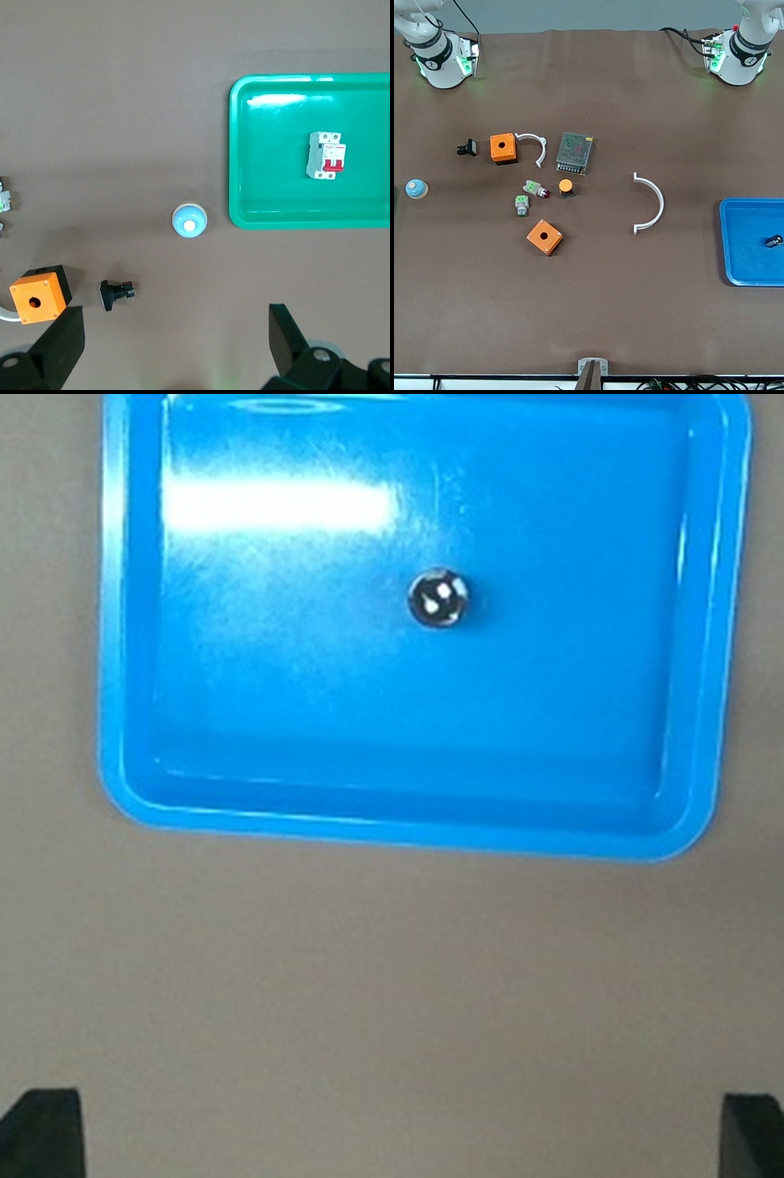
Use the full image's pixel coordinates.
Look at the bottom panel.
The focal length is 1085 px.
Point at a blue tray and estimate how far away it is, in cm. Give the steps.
Position in the image: (266, 721)
Endpoints: (100, 571), (735, 613)
Size in pixels = √((735 - 100)² + (613 - 571)²) = 636 px
True size ≈ 33.5 cm
Distance from the camera = focal length × true size / size in pixels = 1085 × 33.5 / 636 = 57.2 cm
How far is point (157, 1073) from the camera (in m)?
0.637
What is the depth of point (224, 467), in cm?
58.3
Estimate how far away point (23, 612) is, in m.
0.598
